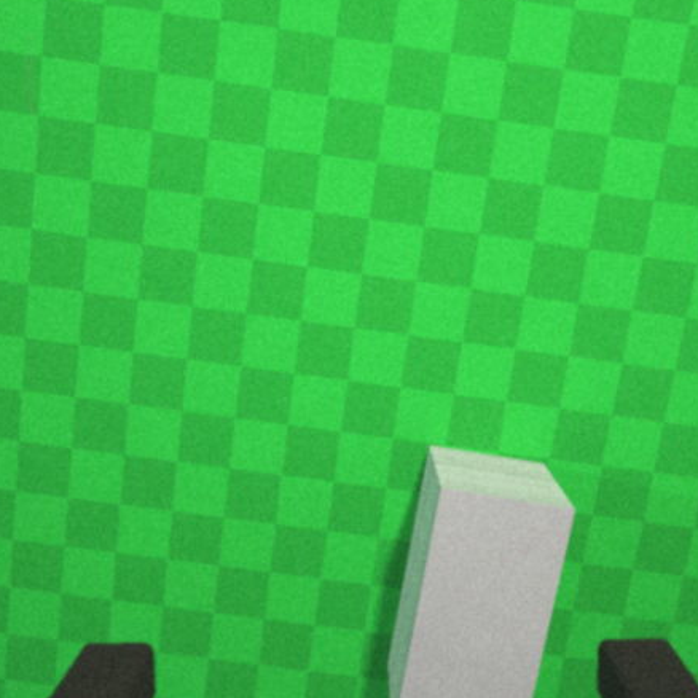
(1) Determine whether the block located at column 477, row 601 is located at a distance greater than 300 millimetres from the camera. Write 1 for yes and 0 for no.
Solution: 0
(2) What depth would a depth sensor at the camera report for the surface at column 327, row 684? Give it in millimetres. Just the number.
Solution: 221
(3) The surface at column 276, row 690 is how far from the camera? Give it in millimetres. Just the number.
Solution: 222
(4) Give me the range from the camera to the surface at column 98, row 144. Give it in millimetres. Just the number.
Solution: 193
